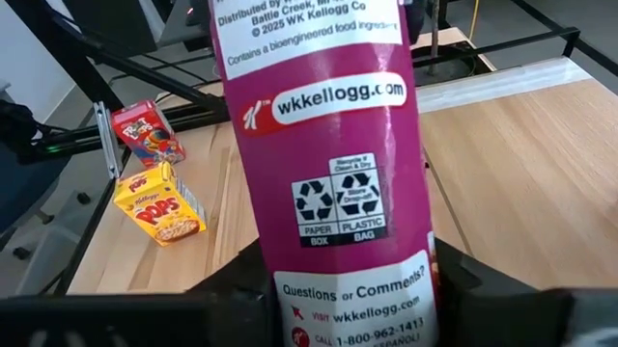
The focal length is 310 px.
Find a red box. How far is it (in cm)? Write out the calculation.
Position in the image: (140, 124)
Edges: (130, 147), (168, 124)
Span in pixels = sqrt((168 - 130)**2 + (147 - 124)**2) = 44 px
True span ~ 7.9 cm
Depth = focal length * true span / span in pixels = 310 * 7.9 / 44 = 55.7 cm
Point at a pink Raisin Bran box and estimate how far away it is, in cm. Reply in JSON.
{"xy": [314, 59], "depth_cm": 6.2}
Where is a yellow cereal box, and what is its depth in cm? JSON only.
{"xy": [153, 198], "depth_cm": 41.2}
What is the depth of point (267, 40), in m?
0.06
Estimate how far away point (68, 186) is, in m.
1.91
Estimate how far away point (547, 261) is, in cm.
22.1
